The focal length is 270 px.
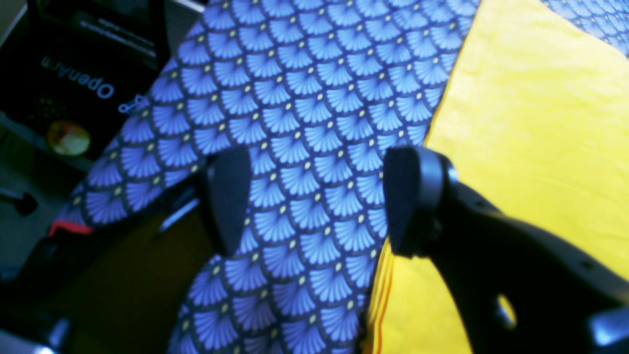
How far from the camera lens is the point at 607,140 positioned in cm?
22.5

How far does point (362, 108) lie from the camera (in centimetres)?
22.6

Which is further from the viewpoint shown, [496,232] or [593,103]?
[593,103]

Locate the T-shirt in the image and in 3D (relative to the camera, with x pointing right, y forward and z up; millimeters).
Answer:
[530,123], at (181, 227, 48)

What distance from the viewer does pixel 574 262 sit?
0.051 m

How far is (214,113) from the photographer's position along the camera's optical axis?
220mm

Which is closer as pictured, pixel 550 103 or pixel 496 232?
pixel 496 232

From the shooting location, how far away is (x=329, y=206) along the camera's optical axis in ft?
0.683

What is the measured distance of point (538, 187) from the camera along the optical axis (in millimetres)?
215

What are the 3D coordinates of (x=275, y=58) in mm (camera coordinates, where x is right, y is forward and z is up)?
(-39, 233, 106)

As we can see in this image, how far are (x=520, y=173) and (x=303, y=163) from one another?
0.177 metres

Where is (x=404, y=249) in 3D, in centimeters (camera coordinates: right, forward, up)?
(2.9, 9.1, -2.4)

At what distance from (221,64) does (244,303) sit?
0.195 m

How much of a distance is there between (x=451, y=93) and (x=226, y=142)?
7.75 inches

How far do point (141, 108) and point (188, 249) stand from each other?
19.4cm

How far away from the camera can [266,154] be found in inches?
8.46

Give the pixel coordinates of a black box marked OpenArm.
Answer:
(78, 83)

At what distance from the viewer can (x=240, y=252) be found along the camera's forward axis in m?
0.198
